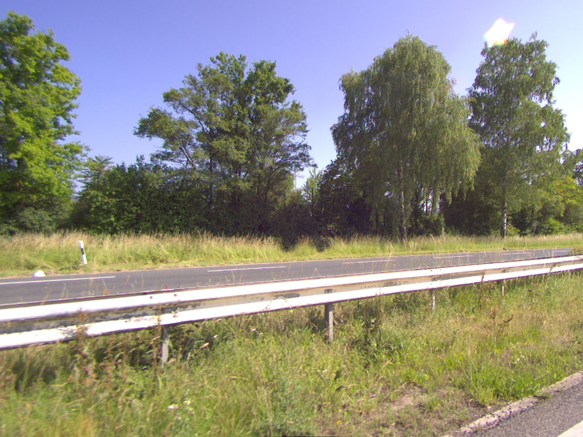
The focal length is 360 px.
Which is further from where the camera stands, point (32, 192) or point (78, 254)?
point (32, 192)

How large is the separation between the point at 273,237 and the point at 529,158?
22446 mm

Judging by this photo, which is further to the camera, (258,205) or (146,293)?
(258,205)

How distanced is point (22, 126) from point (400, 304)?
22.3 metres

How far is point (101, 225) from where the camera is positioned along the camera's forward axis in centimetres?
2301

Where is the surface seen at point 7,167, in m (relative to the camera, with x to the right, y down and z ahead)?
(-14.94, -2.59, 19.74)

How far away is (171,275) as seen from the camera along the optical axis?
46.2 feet

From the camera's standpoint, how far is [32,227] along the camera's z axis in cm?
2106

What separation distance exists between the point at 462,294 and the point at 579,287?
3058mm

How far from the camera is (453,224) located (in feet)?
146

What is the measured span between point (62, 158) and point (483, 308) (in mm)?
25053

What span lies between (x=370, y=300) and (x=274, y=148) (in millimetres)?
24088

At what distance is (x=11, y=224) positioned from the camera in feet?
68.8

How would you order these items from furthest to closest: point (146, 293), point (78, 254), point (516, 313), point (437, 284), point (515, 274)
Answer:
1. point (78, 254)
2. point (146, 293)
3. point (515, 274)
4. point (516, 313)
5. point (437, 284)

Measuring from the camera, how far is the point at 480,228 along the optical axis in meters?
43.1

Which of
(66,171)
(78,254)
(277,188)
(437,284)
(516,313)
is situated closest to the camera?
(437,284)

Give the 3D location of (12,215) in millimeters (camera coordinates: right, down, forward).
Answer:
(-16204, -182, 21791)

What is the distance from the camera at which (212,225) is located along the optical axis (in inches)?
1054

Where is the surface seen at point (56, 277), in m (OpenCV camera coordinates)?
(-8.86, 2.14, 14.05)

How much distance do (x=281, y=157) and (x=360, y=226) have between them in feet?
41.1

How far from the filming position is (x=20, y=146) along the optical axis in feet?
70.0

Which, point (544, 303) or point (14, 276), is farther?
point (14, 276)

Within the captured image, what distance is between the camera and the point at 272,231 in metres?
28.8
